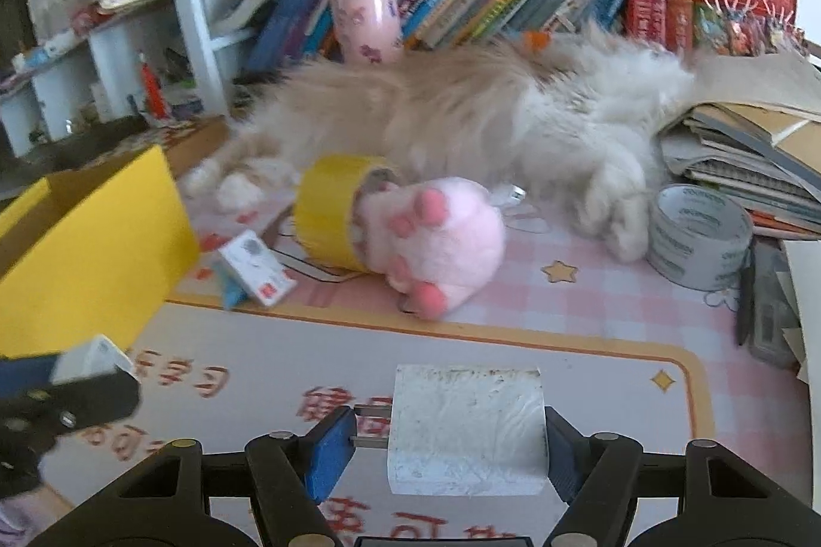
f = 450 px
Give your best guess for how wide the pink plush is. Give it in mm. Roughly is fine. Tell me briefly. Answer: About 90 mm across.
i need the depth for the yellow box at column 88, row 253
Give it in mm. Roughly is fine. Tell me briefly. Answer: Looks like 241 mm.
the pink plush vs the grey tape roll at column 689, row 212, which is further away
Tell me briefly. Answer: The grey tape roll, by depth.
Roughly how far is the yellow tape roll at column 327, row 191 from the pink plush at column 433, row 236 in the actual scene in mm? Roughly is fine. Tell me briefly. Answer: Looks like 76 mm.
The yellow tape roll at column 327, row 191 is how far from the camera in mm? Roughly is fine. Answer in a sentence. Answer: I'd say 268 mm.
